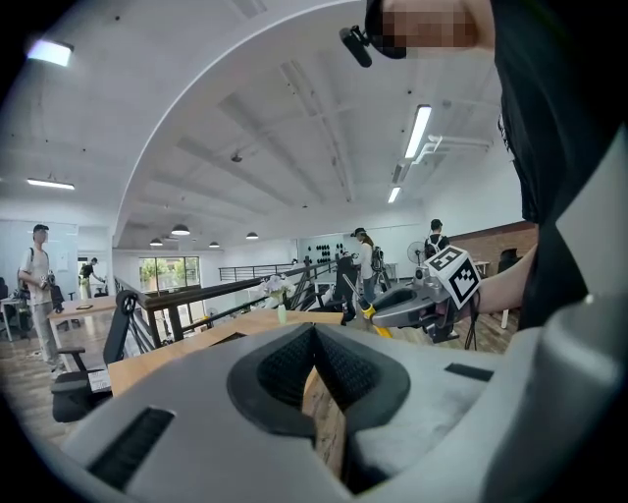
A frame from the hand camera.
Prompt: From where this photo was taken, how far away is the surface at x=402, y=227? Roughly is fine.
Response: 5.1 m

Prompt: Which one is deeper in the image, the surface at x=273, y=277 or the surface at x=276, y=114?
Response: the surface at x=276, y=114

Prompt: Work out which of the surface at x=414, y=221 and the surface at x=246, y=251 is closer to the camera.
Response: the surface at x=414, y=221

Prompt: In this picture, how far from the camera is the surface at x=207, y=157? Roughly is fine.
Response: 2.7 m

Prompt: How far into the scene is the surface at x=371, y=134, counting from the camera? Roughly is fine.
Response: 2.4 m

